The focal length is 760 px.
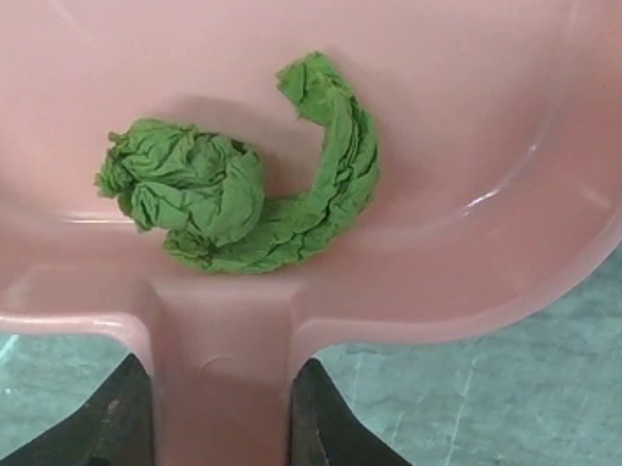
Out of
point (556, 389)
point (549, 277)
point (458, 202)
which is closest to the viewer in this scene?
point (549, 277)

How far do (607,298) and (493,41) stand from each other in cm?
18.1

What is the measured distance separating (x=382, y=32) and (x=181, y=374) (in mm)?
70

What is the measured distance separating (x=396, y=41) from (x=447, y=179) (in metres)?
0.027

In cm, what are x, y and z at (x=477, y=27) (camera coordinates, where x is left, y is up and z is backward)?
(-2.9, 3.6, -13.7)

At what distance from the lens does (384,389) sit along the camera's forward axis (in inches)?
11.52

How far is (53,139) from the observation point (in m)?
0.140

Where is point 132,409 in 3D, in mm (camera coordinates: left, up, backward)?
(26, -26, -109)

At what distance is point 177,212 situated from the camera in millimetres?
130

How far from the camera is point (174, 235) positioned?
0.138 metres

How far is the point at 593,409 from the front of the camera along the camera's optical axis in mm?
298

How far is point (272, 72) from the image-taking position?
0.455 ft

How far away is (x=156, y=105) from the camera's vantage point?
140 mm

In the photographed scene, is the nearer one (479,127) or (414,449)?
(479,127)

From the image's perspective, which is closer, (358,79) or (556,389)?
(358,79)

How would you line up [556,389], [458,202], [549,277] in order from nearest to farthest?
[549,277] < [458,202] < [556,389]

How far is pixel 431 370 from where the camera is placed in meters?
0.292

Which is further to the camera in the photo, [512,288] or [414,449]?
[414,449]

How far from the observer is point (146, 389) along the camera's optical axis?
0.121 meters

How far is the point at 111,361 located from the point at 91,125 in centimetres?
16.5

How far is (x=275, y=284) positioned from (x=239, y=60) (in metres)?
0.041

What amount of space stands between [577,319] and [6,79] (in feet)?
0.746

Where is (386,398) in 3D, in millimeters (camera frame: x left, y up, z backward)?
(-29, -64, -293)
